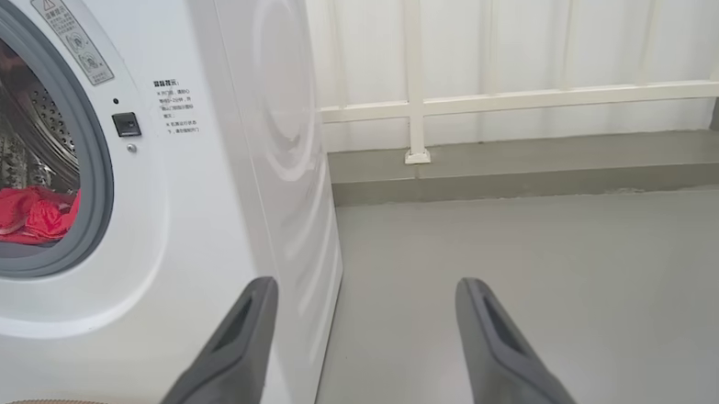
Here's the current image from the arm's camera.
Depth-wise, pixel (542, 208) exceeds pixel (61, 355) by 643 millimeters.
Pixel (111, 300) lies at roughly 541 millimeters from the camera.
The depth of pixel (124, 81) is 426 millimeters.
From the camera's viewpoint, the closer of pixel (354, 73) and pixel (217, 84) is pixel (217, 84).
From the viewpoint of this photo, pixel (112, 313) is 540 millimeters away.
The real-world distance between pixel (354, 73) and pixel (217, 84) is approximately 1029 millimeters.
